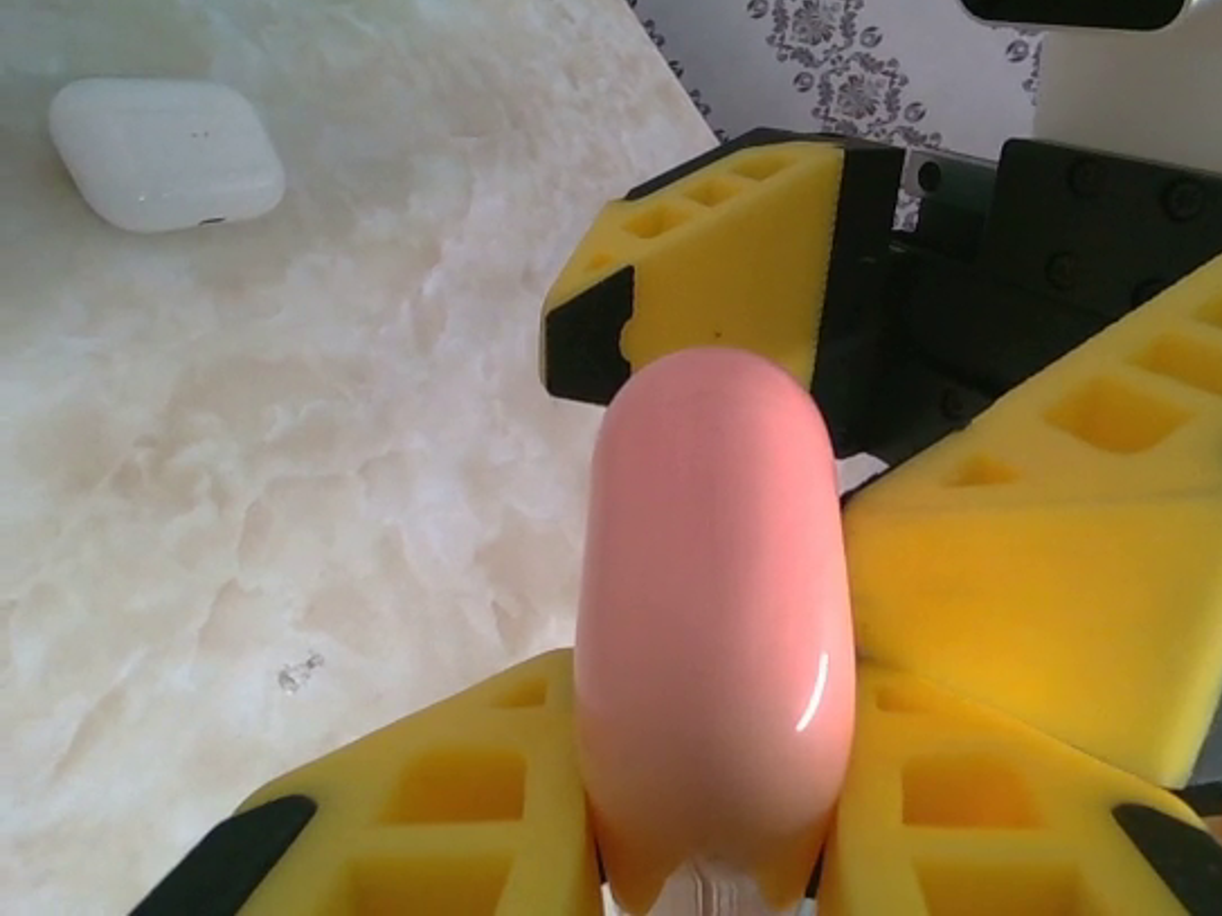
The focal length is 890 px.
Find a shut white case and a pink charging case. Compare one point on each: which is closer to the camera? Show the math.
Shut white case: at (169, 151), depth: about 24.9 cm
Pink charging case: at (716, 613), depth: about 5.8 cm
Compare the depths: 5.8 < 24.9
Answer: pink charging case
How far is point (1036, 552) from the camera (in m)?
0.079
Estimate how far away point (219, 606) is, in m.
0.232
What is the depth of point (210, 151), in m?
0.259
